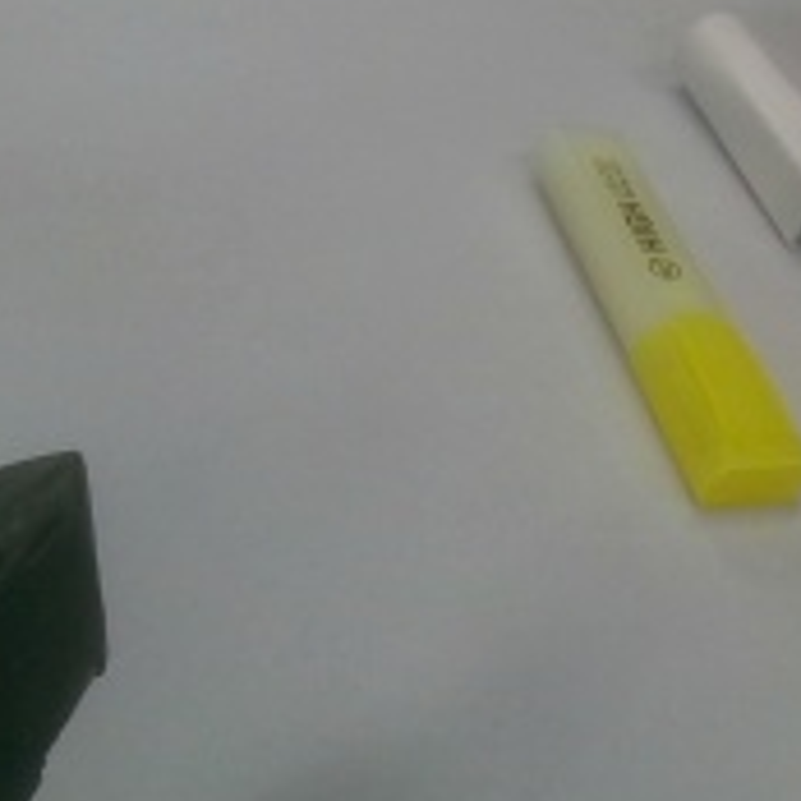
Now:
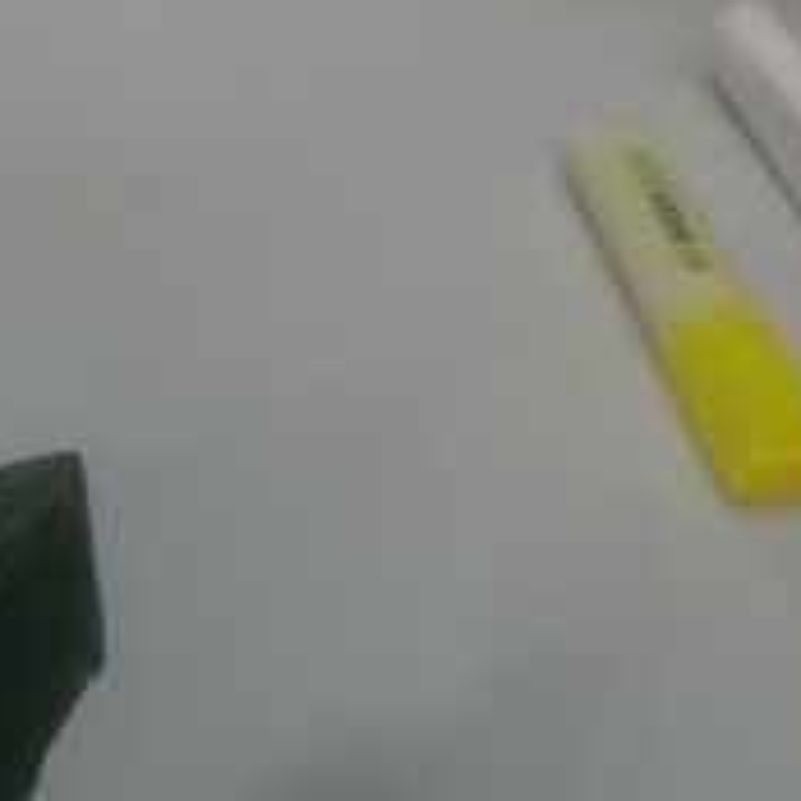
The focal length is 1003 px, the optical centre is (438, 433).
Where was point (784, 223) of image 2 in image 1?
[754, 231]
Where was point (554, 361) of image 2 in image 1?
[526, 368]
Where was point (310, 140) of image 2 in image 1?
[283, 149]
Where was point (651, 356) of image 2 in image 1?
[622, 363]
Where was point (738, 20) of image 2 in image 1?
[708, 31]
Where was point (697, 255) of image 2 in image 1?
[667, 264]
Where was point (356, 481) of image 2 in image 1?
[328, 488]
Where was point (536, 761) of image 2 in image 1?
[507, 767]
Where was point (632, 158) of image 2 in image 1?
[603, 167]
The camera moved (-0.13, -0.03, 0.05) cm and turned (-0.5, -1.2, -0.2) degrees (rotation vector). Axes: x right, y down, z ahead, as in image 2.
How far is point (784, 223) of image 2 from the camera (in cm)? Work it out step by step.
In image 1: (754, 231)
Lens distortion: small
Corrected for the turn = (754, 231) rotated by (0.5, 1.2, 0.2) degrees = (779, 222)
Parallax in x = 779 - 784 = -5 px, too small to triangulate
Depth by eye ≈ 26.3 cm
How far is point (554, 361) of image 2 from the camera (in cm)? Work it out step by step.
In image 1: (526, 368)
Lens distortion: small
Corrected for the turn = (526, 368) rotated by (0.5, 1.2, 0.2) degrees = (548, 359)
Parallax in x = 548 - 554 = -6 px, too small to triangulate
Depth by eye ≈ 21.0 cm
